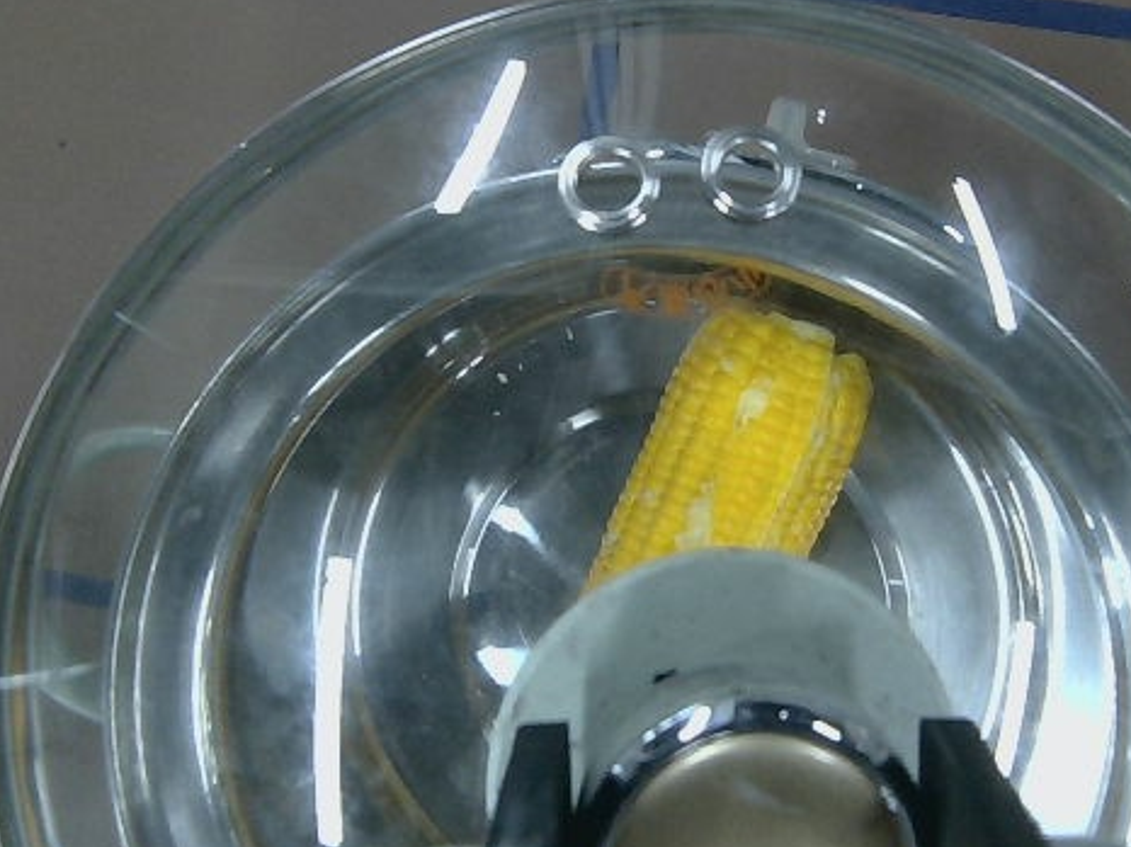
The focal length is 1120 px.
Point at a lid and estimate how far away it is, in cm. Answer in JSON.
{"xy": [319, 404], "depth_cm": 23.2}
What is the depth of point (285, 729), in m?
0.236
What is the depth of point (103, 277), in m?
0.384
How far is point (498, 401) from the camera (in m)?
0.266
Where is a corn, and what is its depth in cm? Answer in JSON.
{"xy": [741, 435], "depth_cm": 26.6}
